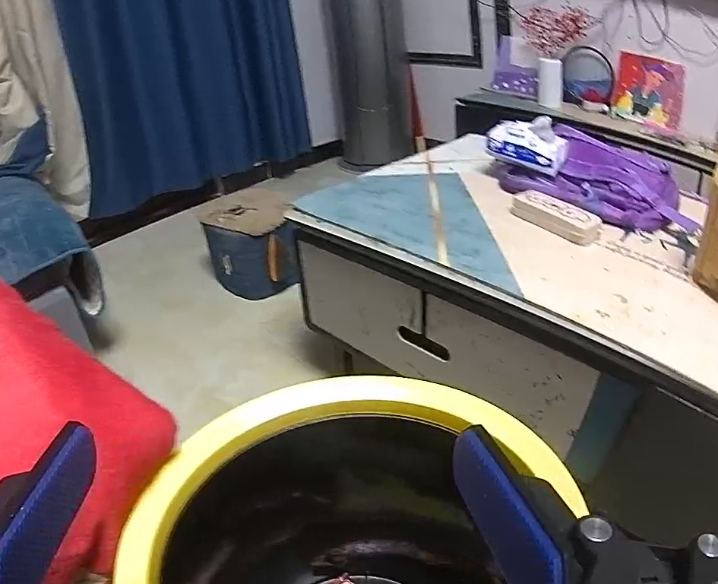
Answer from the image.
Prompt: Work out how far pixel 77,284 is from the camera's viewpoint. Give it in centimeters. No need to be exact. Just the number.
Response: 101

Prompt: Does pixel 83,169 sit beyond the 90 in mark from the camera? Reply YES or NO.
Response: NO.

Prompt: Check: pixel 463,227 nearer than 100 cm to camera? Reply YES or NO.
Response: YES.

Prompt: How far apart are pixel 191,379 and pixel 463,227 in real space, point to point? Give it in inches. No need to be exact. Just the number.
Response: 30

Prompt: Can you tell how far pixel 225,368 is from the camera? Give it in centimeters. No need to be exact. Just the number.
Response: 113

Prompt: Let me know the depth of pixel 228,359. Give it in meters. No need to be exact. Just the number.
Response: 1.15

